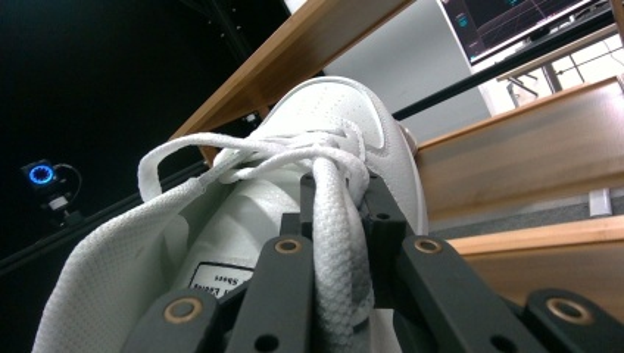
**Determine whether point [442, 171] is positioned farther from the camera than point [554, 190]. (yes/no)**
yes

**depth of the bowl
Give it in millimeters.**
This photo doesn't show any bowl.

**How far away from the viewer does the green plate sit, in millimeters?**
I can't tell, because I don't see any green plate.

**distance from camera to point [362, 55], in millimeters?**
1836 millimetres

